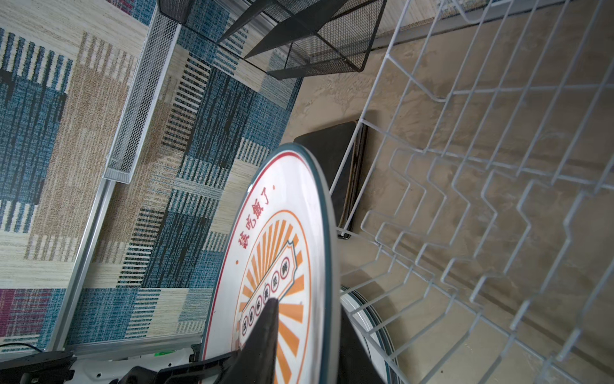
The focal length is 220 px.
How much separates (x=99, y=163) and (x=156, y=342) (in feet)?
1.951

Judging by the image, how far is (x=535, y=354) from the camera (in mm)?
200

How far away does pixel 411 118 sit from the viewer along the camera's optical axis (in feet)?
1.166

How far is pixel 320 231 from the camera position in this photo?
0.288 ft

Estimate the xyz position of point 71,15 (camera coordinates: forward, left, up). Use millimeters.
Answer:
(457, 493, 346)

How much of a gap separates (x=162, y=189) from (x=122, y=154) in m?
0.139

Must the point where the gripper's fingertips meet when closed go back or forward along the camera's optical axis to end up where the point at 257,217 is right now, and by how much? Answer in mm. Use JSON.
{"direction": "forward", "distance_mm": 94}

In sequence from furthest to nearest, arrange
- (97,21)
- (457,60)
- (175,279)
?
(175,279)
(97,21)
(457,60)

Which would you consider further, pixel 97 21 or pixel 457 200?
pixel 97 21

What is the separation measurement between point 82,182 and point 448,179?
31.04 inches

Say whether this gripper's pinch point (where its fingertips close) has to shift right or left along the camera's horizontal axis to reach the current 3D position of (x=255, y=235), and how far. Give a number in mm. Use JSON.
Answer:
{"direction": "left", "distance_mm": 41}

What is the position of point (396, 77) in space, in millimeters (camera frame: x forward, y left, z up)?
(399, -172, 193)

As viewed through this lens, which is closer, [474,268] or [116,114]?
[474,268]

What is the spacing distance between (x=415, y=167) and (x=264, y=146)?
54.2 centimetres

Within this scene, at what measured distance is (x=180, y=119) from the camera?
24.00 inches

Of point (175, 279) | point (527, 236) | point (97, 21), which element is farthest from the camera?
point (175, 279)

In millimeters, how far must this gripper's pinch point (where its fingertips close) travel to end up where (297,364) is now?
25

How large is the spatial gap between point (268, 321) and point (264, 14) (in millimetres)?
701

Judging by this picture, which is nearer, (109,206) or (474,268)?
(474,268)

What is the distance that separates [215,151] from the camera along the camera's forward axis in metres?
0.683

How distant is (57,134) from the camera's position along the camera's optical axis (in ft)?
1.619

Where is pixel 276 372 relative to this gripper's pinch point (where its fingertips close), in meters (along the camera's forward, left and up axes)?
(0.014, 0.013, -0.036)

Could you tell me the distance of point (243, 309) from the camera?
18.0 centimetres

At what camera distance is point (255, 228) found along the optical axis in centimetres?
18.8

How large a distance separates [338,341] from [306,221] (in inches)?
2.12

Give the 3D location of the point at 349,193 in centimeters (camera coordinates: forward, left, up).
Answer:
(37.7, -7.9, -0.6)

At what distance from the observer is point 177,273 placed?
72.9 cm
